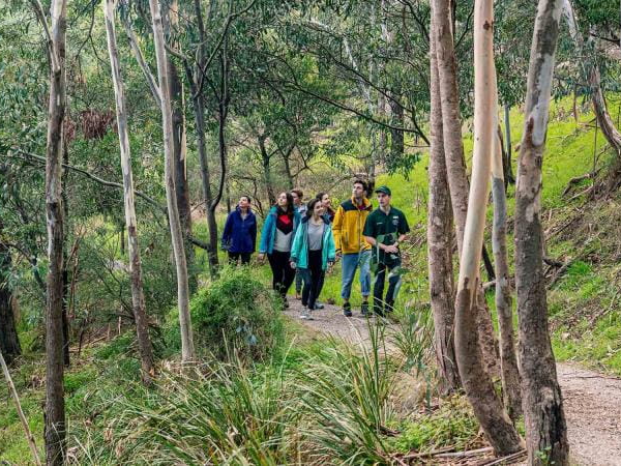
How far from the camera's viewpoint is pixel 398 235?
9864 mm

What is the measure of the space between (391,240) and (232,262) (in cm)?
442

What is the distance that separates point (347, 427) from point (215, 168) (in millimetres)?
20128

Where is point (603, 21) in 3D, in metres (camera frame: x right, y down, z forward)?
(6.03, -4.35, 16.20)

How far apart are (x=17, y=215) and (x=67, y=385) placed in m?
2.84

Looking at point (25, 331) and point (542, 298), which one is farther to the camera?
point (25, 331)

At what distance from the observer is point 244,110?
52.3 ft

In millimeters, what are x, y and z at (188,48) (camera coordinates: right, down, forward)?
(-2054, -3121, 13390)

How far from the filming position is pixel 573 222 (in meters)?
14.2

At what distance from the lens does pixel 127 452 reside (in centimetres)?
637

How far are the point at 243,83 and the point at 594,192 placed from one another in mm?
6805

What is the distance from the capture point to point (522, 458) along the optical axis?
4768 mm

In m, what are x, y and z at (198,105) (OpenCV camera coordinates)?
(-1.85, -2.11, 13.06)

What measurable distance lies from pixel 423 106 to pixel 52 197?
808 centimetres

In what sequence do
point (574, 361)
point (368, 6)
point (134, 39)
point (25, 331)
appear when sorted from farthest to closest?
point (25, 331) → point (368, 6) → point (134, 39) → point (574, 361)

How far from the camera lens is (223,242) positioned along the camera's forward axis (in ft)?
41.7

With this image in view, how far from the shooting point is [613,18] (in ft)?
52.8

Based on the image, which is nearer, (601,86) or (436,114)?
(436,114)

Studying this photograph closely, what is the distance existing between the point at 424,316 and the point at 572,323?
3190 millimetres

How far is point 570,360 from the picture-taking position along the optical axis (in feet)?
29.0

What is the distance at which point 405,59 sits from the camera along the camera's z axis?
12914mm

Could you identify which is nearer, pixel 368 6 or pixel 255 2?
pixel 255 2

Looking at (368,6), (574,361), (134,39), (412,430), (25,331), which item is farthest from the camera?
(25,331)
